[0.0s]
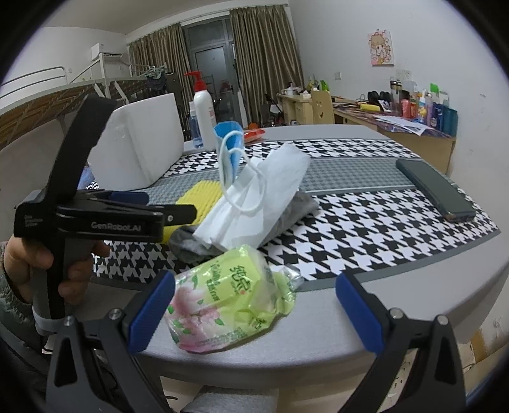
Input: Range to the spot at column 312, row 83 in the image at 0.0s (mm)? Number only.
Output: 2118
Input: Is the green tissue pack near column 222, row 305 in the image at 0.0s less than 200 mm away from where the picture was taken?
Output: yes
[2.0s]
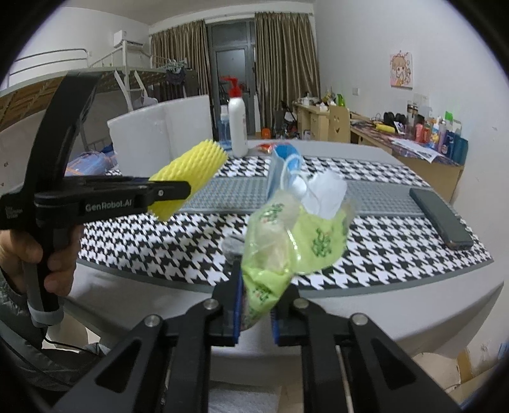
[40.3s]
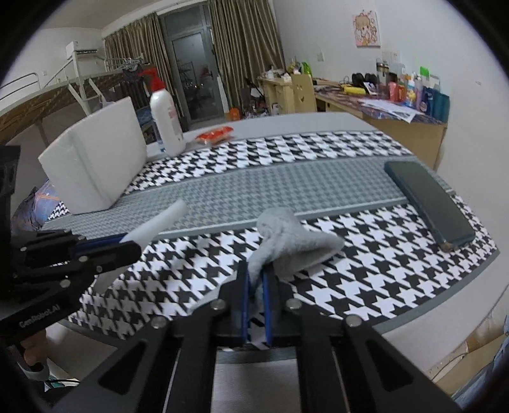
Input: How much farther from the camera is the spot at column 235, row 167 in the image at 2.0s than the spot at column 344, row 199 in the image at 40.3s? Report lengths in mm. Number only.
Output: 198
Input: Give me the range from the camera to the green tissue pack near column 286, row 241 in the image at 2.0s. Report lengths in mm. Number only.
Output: 82
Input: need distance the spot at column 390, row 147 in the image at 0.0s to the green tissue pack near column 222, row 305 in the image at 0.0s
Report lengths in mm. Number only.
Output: 436
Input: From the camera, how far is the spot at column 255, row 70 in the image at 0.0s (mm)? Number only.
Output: 2721
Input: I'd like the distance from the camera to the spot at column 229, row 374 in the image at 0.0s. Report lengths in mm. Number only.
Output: 89
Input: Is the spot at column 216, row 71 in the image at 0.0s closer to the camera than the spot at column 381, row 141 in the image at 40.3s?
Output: no
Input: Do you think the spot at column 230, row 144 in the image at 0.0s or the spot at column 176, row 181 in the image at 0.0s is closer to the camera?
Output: spot at column 230, row 144 in the image at 0.0s
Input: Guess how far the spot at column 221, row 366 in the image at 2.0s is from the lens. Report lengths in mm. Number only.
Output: 108
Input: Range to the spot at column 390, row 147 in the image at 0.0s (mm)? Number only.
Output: 330
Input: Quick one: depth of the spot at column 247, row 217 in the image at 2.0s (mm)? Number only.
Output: 245
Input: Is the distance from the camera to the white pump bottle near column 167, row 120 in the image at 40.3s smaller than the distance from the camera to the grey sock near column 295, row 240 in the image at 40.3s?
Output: no
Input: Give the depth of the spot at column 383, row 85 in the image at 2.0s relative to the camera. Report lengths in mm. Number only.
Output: 1078
